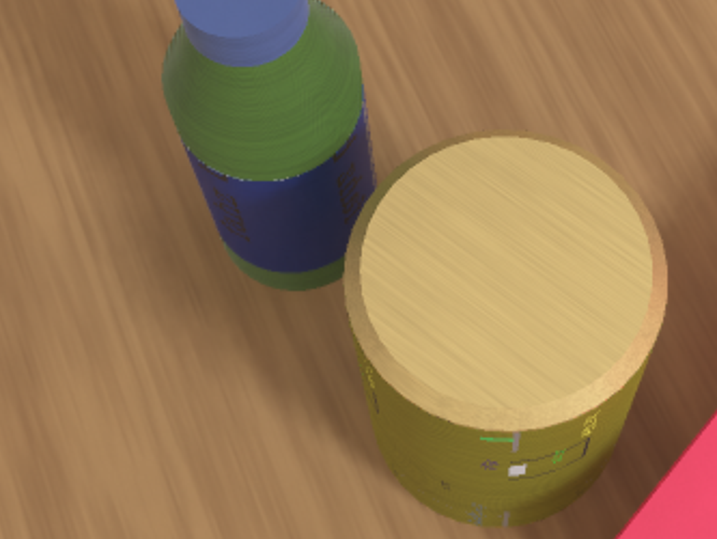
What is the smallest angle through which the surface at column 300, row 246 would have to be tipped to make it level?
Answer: 90°
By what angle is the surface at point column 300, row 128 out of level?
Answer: 65°
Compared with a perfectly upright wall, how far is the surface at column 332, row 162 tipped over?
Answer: 0°
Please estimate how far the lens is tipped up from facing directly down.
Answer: 23°
